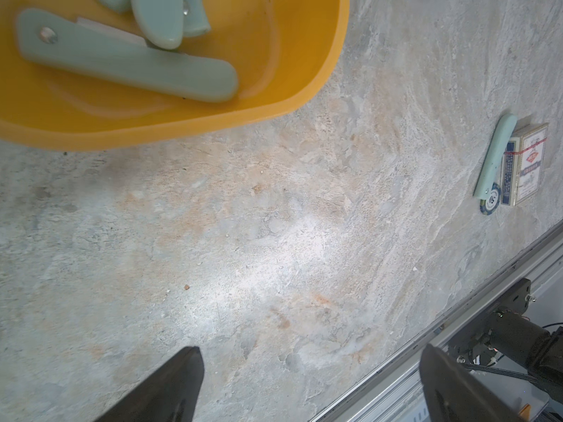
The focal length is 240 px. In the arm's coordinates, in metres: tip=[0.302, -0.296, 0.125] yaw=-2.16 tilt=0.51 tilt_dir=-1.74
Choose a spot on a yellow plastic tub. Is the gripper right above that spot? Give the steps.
Yellow plastic tub: at (57, 94)
Where the gripper would land: (251, 253)
Error right in the picture ≈ -0.091 m
Error up in the picture ≈ 0.102 m
Picture right, in the arm's axes = (cos(yaw), sin(yaw)) = (cos(-2.16), sin(-2.16)) = (-0.556, -0.831)
Picture up, in the arm's axes = (-sin(yaw), cos(yaw)) = (0.831, -0.556)
Move = error right × picture right + error up × picture up = -0.091 × (-0.556, -0.831) + 0.102 × (0.831, -0.556) = (0.135, 0.019) m
Target = tip + move = (0.302, -0.296) + (0.135, 0.019) = (0.437, -0.277) m
Distance to move = √(0.135² + 0.019²) = 0.136 m
Lined up (within 0.02 m)? 0.136 ≥ 0.02, so no
